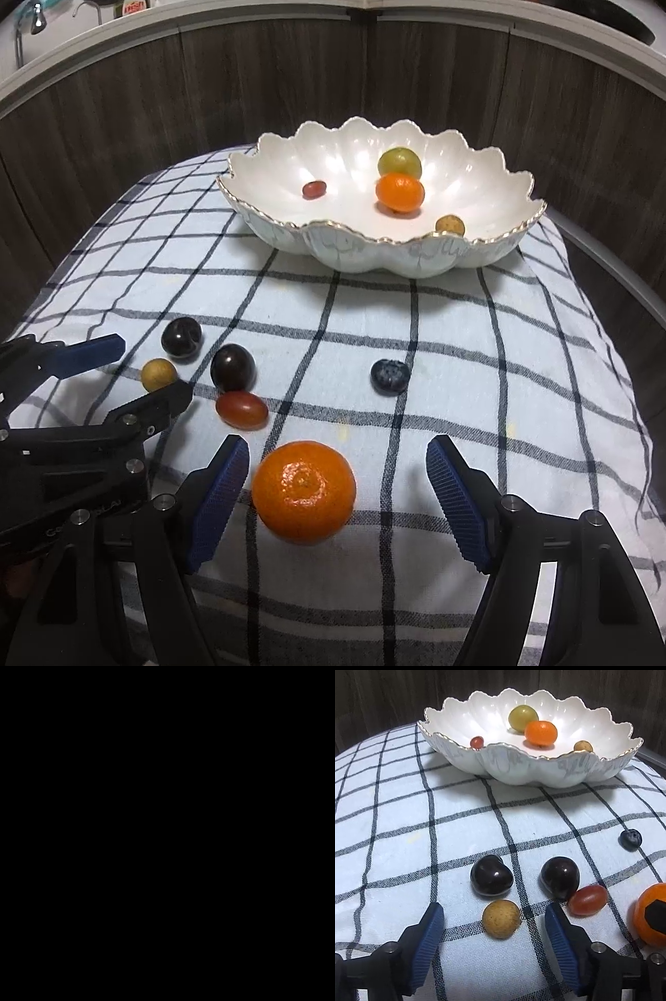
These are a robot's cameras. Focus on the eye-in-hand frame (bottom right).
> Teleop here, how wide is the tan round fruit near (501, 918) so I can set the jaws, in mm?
22 mm
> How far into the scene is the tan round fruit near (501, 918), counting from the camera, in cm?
11.4 cm
